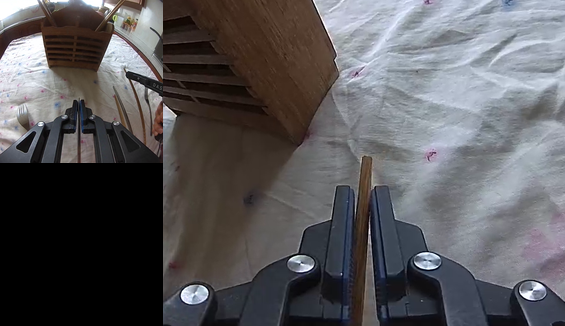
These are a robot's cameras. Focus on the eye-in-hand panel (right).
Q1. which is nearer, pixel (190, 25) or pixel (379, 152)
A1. pixel (190, 25)

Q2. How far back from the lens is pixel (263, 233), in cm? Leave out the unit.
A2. 16.9

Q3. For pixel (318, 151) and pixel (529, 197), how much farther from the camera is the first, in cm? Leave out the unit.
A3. 5.0

